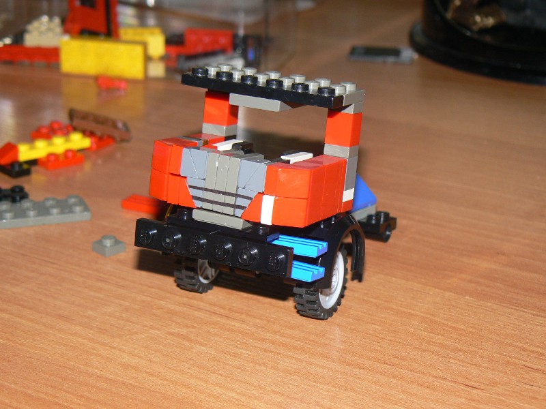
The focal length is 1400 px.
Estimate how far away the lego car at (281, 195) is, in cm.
43.5
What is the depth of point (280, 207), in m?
0.410
